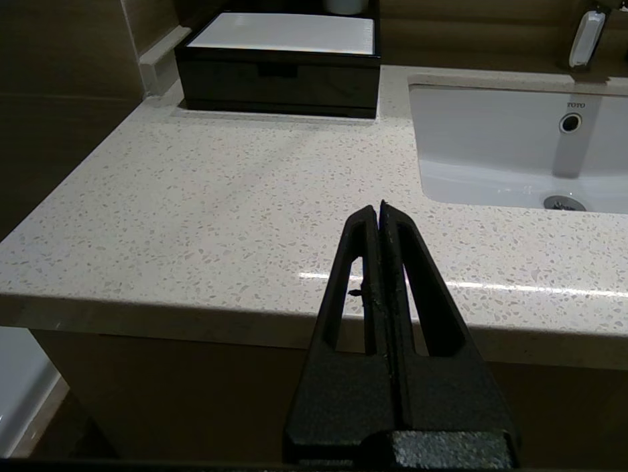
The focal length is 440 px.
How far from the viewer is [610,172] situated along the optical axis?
613mm

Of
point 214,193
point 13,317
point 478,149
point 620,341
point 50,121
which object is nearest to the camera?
point 620,341

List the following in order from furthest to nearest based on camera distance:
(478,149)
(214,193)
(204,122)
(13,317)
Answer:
(478,149) > (204,122) > (214,193) > (13,317)

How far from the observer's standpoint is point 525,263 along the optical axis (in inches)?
11.96

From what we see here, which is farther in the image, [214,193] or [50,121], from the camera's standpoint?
[50,121]

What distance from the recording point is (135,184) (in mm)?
387

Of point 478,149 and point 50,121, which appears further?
point 478,149

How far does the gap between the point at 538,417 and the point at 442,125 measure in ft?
1.35

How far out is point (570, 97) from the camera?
22.51 inches

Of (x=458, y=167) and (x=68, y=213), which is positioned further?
(x=458, y=167)

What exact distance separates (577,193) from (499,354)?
45.4 centimetres

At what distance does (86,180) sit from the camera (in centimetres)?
39.7

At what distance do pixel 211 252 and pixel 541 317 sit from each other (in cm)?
22.9

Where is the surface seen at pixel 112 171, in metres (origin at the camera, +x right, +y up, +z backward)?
(-0.181, 0.058, -0.404)

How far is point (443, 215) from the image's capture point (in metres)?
0.35

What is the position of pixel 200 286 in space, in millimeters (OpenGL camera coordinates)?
(-76, -34, -298)

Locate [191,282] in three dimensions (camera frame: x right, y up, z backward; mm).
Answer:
(-83, -31, -301)

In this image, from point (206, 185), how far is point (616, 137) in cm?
56.7

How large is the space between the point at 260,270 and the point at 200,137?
0.20 metres

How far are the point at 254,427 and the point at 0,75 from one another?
1.576ft

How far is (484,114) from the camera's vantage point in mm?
599

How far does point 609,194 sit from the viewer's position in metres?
0.60

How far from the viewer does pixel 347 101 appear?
0.47 metres
